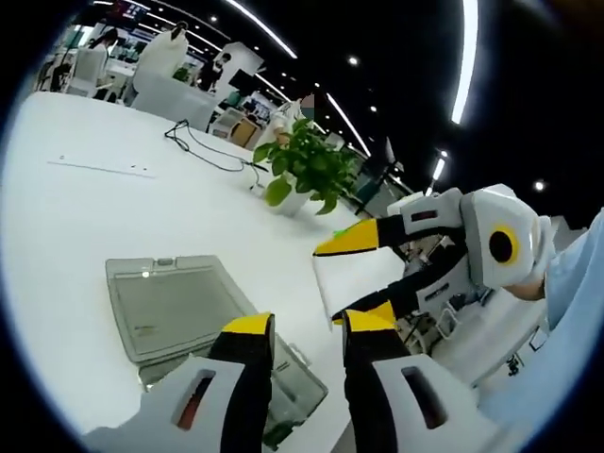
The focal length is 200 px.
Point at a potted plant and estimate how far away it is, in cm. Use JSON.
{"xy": [311, 170], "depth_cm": 58.4}
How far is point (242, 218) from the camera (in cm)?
47.0
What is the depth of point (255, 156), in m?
0.56
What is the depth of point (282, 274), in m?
0.40
